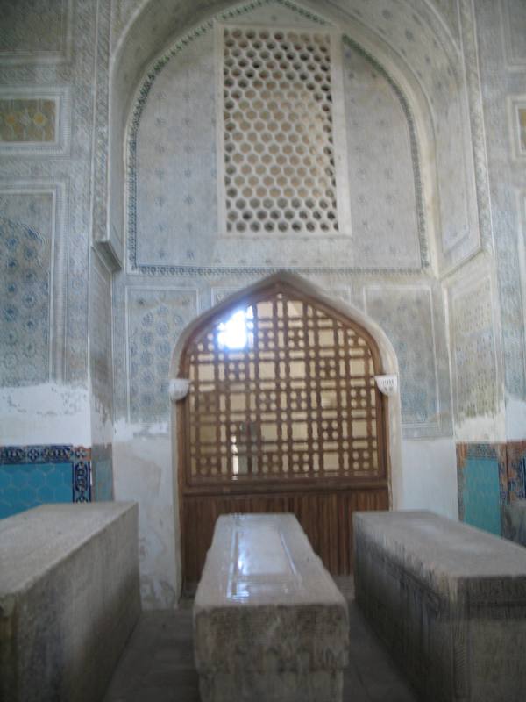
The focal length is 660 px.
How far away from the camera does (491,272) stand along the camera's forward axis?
4844 millimetres

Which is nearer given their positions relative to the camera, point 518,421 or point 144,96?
point 518,421

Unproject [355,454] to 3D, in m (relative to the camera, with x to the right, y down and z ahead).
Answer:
(0.81, 0.90, 5.72)

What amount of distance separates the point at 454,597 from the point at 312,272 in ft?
12.2

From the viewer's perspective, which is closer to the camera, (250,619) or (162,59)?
(250,619)

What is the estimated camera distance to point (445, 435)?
5477 mm

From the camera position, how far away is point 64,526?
2.87 m

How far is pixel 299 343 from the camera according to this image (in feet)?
19.0

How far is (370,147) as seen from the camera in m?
5.88

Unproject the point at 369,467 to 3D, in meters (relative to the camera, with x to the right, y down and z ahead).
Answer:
(0.92, 1.00, 5.67)

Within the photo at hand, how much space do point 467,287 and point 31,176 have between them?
345 cm

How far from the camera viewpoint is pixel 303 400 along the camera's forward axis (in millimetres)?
5707

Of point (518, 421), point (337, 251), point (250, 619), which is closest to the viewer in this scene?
point (250, 619)

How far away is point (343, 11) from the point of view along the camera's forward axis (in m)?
5.87

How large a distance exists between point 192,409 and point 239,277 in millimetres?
1196

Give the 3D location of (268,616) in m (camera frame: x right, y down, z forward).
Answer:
(0.02, 0.79, 1.96)

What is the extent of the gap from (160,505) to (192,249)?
211cm

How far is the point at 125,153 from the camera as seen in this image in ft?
18.4

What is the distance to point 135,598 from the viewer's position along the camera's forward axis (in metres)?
3.60

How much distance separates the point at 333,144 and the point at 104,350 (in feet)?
8.93

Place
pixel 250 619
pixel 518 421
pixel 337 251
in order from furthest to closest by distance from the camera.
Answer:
pixel 337 251 > pixel 518 421 > pixel 250 619

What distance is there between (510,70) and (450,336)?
2150 mm

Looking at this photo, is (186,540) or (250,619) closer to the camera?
(250,619)
